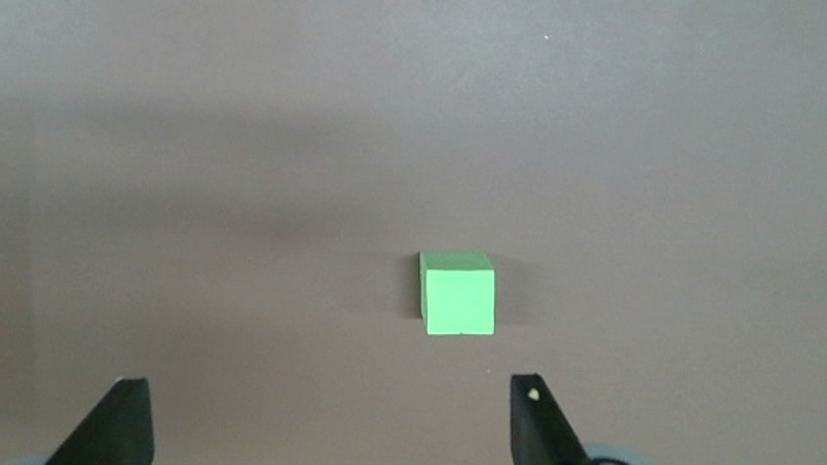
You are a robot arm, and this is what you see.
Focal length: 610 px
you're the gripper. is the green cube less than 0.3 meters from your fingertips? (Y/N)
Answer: N
